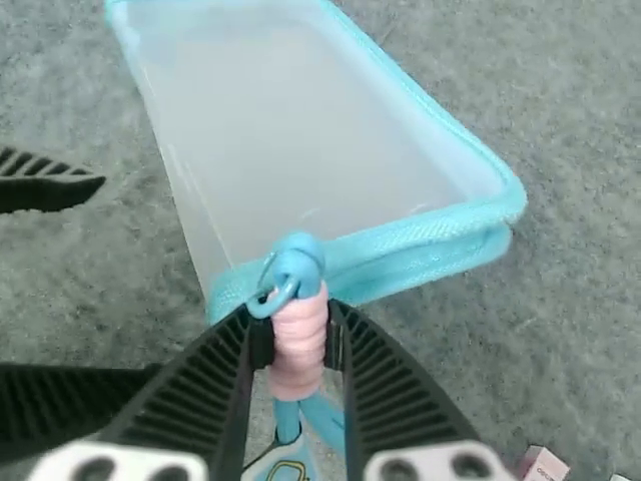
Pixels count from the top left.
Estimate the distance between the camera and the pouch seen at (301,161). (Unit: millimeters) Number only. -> 252
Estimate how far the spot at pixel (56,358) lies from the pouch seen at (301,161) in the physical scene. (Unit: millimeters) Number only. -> 158
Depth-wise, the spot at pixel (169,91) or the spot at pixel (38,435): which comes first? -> spot at pixel (38,435)
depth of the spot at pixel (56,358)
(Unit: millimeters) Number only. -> 220
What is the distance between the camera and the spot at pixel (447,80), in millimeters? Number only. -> 295
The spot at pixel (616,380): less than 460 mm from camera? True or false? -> true
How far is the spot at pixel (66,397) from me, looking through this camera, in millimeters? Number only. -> 103
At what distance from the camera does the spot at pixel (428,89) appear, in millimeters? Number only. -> 291
